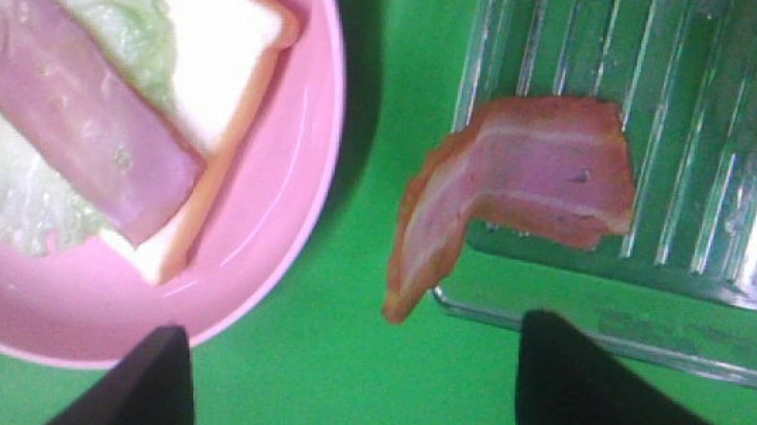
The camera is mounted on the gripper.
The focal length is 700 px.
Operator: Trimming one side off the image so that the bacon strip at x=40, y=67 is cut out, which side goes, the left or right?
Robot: Left
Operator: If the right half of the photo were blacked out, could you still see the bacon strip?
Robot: Yes
